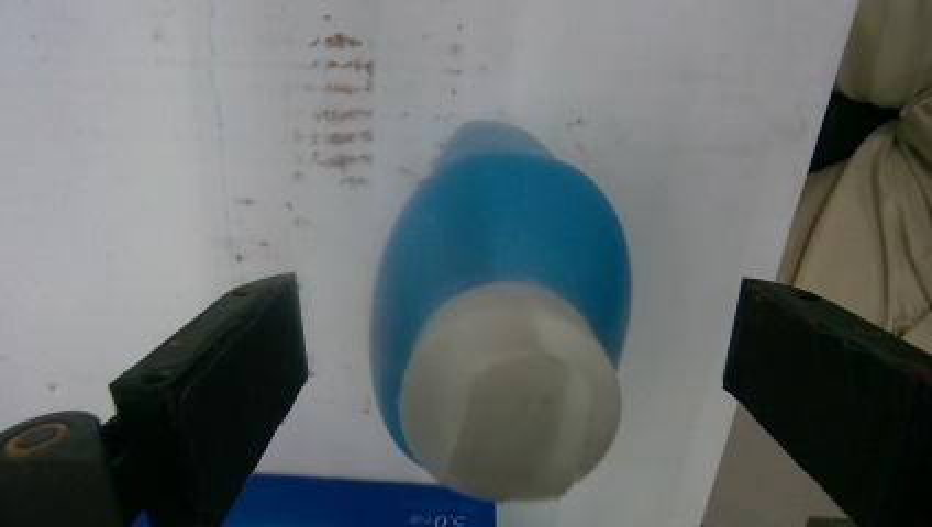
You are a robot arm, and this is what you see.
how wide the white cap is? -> 0.031 m
